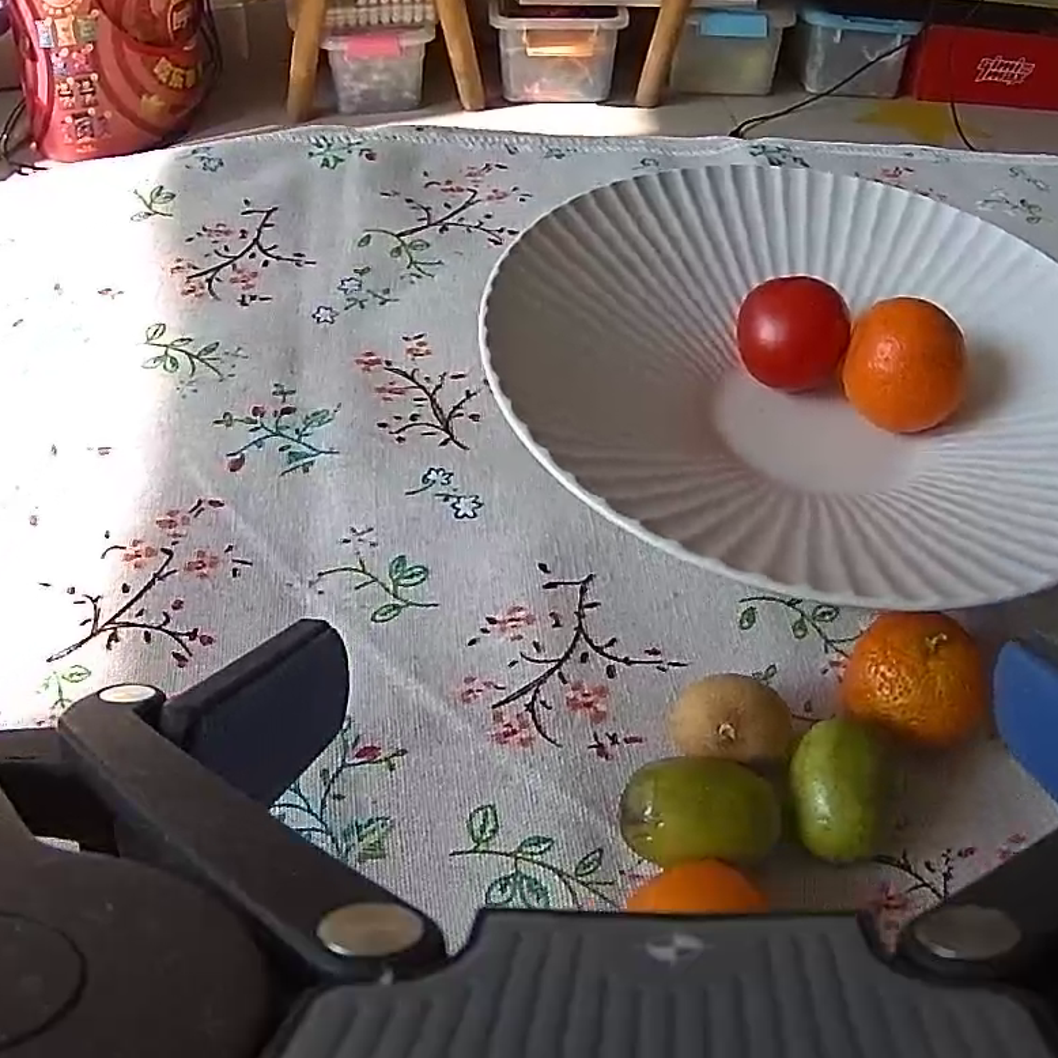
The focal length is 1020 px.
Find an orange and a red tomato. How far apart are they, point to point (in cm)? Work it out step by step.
Orange: at (903, 371), depth ≈ 30.0 cm
Red tomato: at (789, 328), depth ≈ 31.7 cm
Difference in the image plane ≈ 3.6 cm
Depth difference = 31.7 - 30.0 = 1.7 cm
Total distance = √(difference in the image plane² + depth difference²) = √(3.6² + 1.7²) = 4.0 cm
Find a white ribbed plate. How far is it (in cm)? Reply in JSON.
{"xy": [616, 371], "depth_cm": 30.6}
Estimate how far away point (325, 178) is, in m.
0.399
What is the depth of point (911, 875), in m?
0.210
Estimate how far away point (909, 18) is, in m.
1.298
